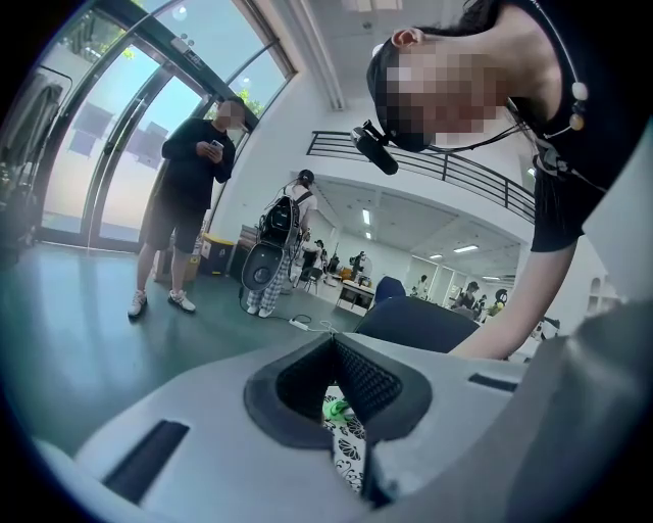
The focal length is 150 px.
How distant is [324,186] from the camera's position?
3.930 m

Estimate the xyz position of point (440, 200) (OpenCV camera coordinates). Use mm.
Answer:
(1912, -999, 2210)

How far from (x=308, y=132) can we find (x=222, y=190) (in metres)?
2.370

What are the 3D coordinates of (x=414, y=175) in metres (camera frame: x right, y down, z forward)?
(1.535, -1.497, 2.342)

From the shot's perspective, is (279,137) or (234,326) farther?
(279,137)

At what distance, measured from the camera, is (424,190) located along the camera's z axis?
2290 mm

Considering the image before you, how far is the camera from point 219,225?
2.130 metres

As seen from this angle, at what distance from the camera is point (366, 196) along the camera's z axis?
363.1 centimetres

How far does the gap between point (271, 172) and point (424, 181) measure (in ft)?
9.294

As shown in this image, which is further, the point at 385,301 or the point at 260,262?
the point at 260,262

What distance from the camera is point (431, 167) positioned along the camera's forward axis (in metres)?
2.406

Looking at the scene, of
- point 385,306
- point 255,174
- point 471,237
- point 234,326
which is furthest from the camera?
point 471,237

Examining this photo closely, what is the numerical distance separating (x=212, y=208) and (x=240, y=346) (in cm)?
226.5

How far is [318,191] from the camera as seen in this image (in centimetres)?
428.3

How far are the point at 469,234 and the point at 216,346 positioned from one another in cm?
491.5

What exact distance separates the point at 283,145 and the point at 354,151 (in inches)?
58.29

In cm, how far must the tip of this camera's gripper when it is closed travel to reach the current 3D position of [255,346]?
122.4

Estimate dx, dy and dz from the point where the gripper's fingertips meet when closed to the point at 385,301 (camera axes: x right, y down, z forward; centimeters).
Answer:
(19.0, 9.8, 40.1)

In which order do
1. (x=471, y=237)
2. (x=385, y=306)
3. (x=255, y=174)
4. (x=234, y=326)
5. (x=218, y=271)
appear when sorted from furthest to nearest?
(x=471, y=237) → (x=255, y=174) → (x=218, y=271) → (x=234, y=326) → (x=385, y=306)

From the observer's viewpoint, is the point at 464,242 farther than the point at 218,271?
Yes

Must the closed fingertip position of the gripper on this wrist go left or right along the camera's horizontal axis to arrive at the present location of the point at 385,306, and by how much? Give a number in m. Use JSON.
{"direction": "right", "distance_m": 0.184}

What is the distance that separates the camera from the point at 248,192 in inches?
93.70

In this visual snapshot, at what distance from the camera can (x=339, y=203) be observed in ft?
15.568

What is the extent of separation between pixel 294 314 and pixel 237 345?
0.949 meters

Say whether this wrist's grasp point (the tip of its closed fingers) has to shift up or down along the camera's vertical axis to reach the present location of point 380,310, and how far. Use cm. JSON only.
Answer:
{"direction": "down", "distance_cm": 12.1}

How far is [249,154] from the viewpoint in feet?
6.850

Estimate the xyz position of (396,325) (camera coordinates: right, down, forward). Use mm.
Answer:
(217, 214, 448)
